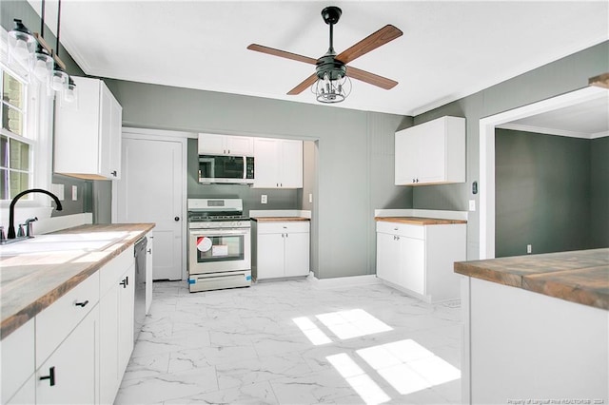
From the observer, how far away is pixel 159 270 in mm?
4539

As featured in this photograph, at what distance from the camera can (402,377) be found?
202 centimetres

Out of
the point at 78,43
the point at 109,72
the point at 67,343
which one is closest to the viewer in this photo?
the point at 67,343

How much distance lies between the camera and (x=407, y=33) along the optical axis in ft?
8.18

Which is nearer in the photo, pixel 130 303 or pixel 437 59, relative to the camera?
pixel 130 303

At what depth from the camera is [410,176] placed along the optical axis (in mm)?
4238

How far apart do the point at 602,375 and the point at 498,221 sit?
4.47 meters

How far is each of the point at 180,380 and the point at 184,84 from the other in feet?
9.52

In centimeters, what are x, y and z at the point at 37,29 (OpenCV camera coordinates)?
(-183, -118, 220)

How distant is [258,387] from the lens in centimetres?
192

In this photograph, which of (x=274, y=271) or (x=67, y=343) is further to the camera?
(x=274, y=271)

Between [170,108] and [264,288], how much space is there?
244 centimetres

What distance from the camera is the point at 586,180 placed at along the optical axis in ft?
18.3

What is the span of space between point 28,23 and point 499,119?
402 cm

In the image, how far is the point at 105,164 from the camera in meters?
2.69

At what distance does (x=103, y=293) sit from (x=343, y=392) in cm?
139

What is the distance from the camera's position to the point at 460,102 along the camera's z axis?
383 cm

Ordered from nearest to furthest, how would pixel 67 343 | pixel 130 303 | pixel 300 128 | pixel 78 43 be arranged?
pixel 67 343 < pixel 130 303 < pixel 78 43 < pixel 300 128

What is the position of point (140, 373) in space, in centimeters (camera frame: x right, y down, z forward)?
(-105, 110, 207)

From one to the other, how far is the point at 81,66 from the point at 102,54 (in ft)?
1.22

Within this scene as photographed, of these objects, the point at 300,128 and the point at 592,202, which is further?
the point at 592,202

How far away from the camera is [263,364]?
218 cm

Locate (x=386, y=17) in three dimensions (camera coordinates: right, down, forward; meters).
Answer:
(0.58, -1.30, 2.26)
